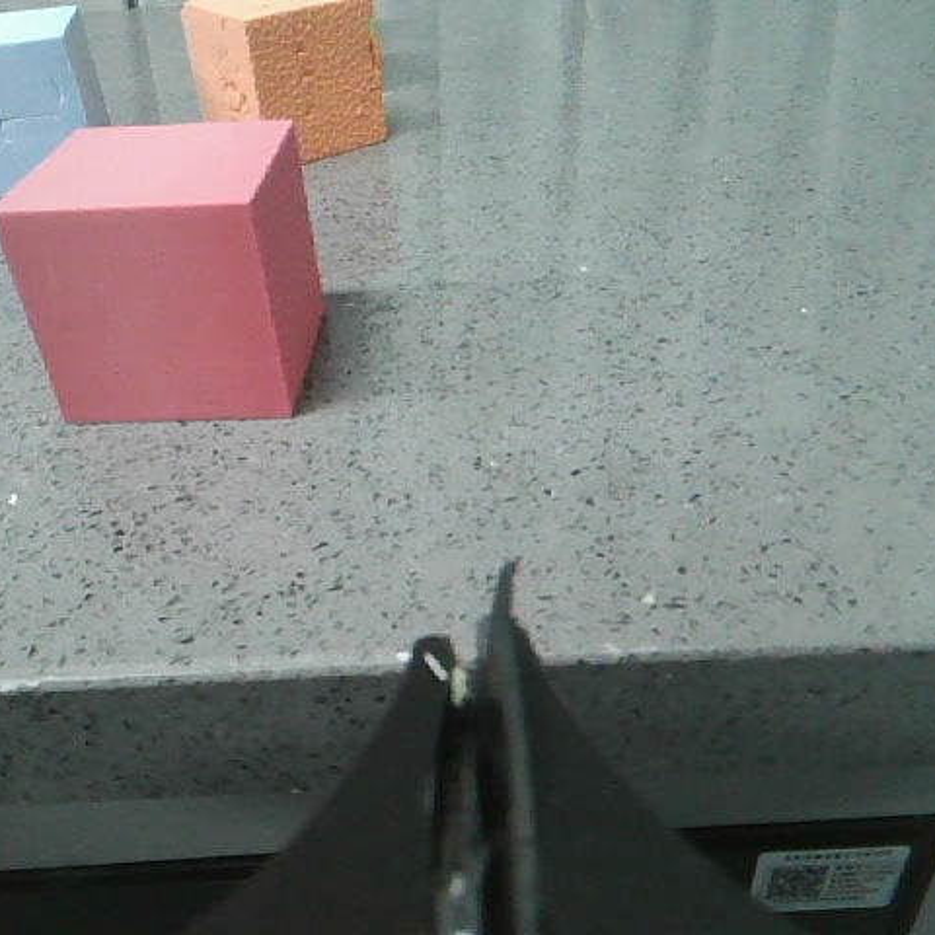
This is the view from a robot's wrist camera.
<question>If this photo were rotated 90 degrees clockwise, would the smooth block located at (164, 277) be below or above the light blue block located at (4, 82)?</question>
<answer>below</answer>
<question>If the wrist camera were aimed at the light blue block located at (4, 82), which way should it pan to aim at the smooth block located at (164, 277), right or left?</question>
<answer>right</answer>
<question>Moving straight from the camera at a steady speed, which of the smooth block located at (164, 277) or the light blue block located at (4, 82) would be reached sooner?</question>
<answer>the smooth block</answer>
